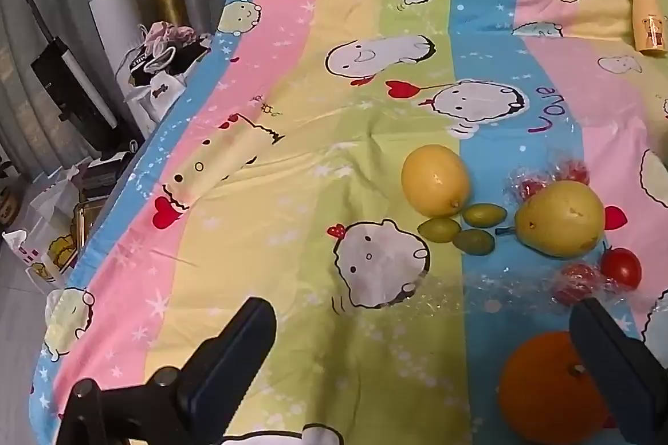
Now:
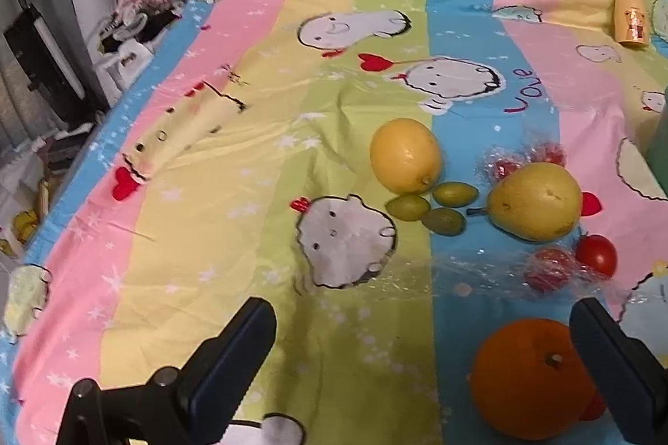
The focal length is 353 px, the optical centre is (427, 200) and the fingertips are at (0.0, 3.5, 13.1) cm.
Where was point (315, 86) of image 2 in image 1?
[346, 115]
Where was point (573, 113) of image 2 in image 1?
[595, 128]
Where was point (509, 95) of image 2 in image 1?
[532, 115]
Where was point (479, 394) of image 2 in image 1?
[507, 404]
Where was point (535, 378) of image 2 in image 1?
[558, 387]
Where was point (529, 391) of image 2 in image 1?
[551, 400]
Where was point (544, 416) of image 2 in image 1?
[567, 423]
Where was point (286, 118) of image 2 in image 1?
[319, 148]
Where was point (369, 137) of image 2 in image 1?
[399, 163]
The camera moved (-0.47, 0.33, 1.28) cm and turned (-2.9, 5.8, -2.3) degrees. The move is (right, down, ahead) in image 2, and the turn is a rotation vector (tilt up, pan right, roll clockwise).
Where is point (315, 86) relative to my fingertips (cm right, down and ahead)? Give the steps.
Match in image 1: (346, 115)
Lens distortion: small
Corrected for the turn = (346, 115) rotated by (2.9, -5.8, 2.3) degrees = (310, 89)
Shift in x = 310 - 315 = -5 px, too small to triangulate
Estimated depth ≈ 31.7 cm
Right of the camera ≈ -10.8 cm
Down from the camera ≈ -11.1 cm
Offset = (right, down, depth) - fingertips = (-10.8, -11.1, 31.7) - (0.0, 3.5, 13.1) = (-10.8, -14.6, 18.6) cm
Between the fingers? no
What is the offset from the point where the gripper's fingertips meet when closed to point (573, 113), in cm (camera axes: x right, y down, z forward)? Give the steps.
Match in image 1: (595, 128)
Lens distortion: too large to triangulate
Estimated depth ≈ 31.9 cm
Right of the camera ≈ 14.3 cm
Down from the camera ≈ -8.6 cm
Offset = (right, down, depth) - fingertips = (14.3, -8.6, 31.9) - (0.0, 3.5, 13.1) = (14.3, -12.1, 18.8) cm
Between the fingers? no
